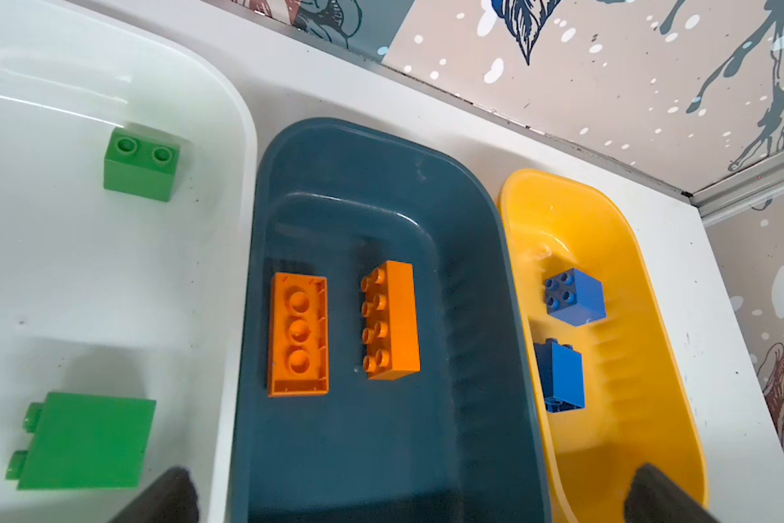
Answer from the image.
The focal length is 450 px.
Across the image, toward the orange brick seen at column 298, row 293, which way does the green lego seen at column 91, row 431 need to go? Left or right? Format: JSON -> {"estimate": "right"}
To be at the small green brick seen at column 140, row 164, must the yellow tub seen at column 567, row 227 go farther from the camera or closer to it? Format: JSON -> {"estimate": "closer"}
gripper close to the blue brick seen at column 572, row 291: should it move right or left to line up? Format: JSON -> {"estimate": "right"}
Okay, so there's the green lego seen at column 91, row 431. Is the yellow tub seen at column 567, row 227 farther from the camera than that, or closer? Format: JSON -> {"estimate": "farther"}
Left or right: which lateral move takes the gripper toward the yellow tub seen at column 567, row 227? Format: JSON -> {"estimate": "right"}
The orange brick seen at column 298, row 293 is the target. Which way does the small green brick seen at column 140, row 164 have to move in the image to reach it, right or left? Format: JSON -> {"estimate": "right"}
in the picture, is the yellow tub seen at column 567, row 227 down or up relative to the green lego seen at column 91, row 431? Format: JSON -> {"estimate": "up"}
